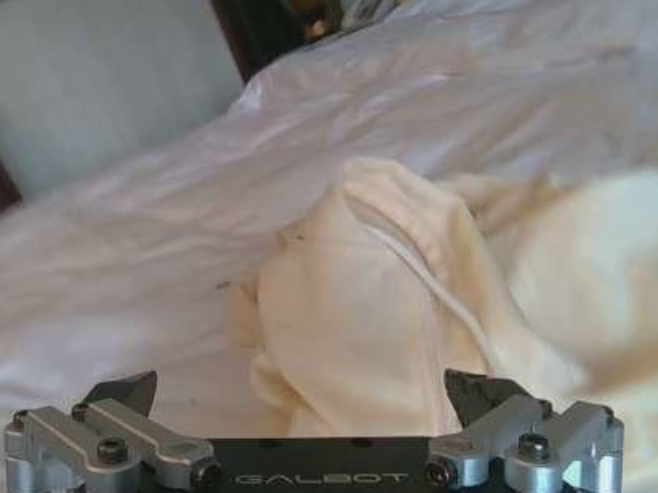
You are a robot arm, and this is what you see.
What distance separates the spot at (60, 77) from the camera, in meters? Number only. 3.31
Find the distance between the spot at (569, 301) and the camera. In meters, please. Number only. 0.32
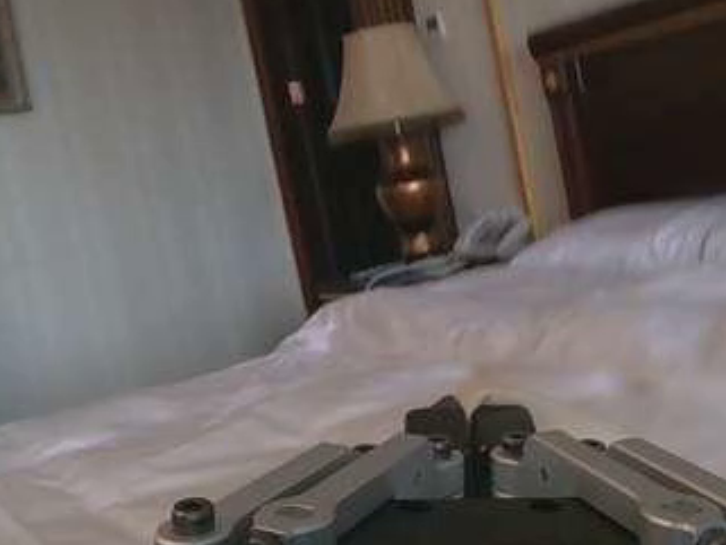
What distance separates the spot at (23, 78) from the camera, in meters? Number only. 3.41
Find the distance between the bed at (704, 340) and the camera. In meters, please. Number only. 1.02
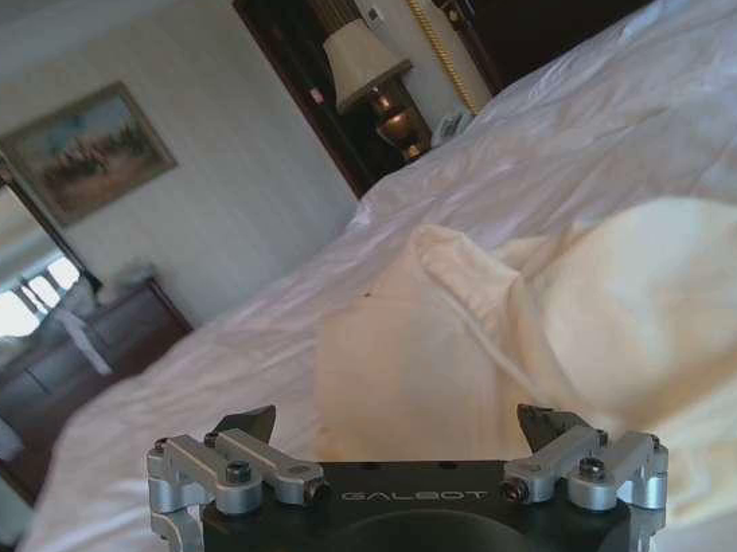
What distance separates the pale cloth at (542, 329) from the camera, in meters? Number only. 0.26
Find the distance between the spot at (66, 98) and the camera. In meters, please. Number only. 3.24
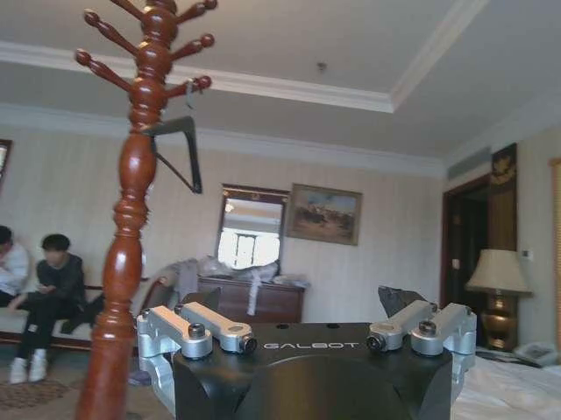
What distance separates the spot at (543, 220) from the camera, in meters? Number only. 2.51
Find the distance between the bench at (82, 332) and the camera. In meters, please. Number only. 2.80
